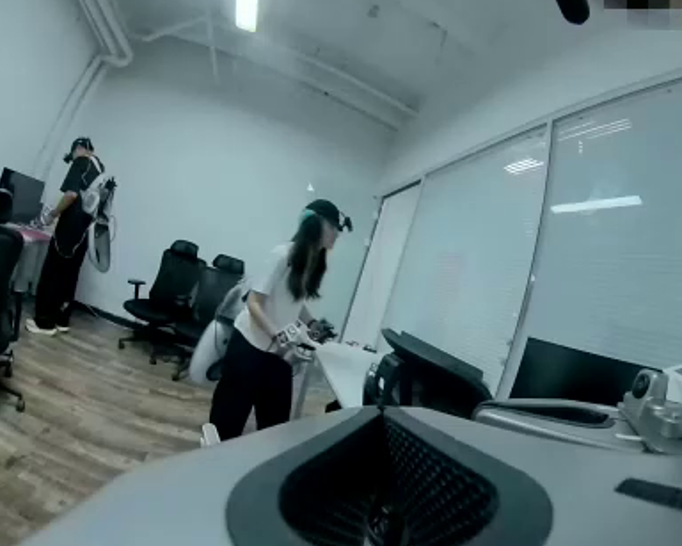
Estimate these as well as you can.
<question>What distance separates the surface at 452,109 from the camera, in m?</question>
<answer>about 2.153m</answer>
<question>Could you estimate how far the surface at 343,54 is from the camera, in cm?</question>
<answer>about 259.4cm</answer>
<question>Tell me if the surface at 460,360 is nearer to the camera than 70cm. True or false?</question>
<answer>false</answer>
